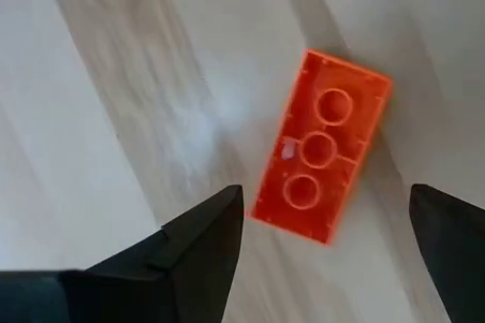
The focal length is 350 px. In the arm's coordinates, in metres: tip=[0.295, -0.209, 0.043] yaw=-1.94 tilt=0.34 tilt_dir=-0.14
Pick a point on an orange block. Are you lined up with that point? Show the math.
Orange block: pixel (321, 144)
Spot straight below the gripper: (325, 195)
Error right in the image ≈ -0.002 m
Error up in the image ≈ 0.019 m
Image right, in the arm's axes = (cos(yaw), sin(yaw)) = (cos(-1.94), sin(-1.94)) = (-0.361, -0.933)
Image up, in the arm's axes = (-sin(yaw), cos(yaw)) = (0.933, -0.361)
Move = error right × image right + error up × image up = -0.002 × (-0.361, -0.933) + 0.019 × (0.933, -0.361) = (0.018, -0.005) m
Goal = tip + move = (0.295, -0.209) + (0.018, -0.005) = (0.313, -0.214) m
Length of the move = √(0.018² + (-0.005)²) = 0.019 m
Lined up (within 0.02 m)? 0.019 < 0.02, so yes
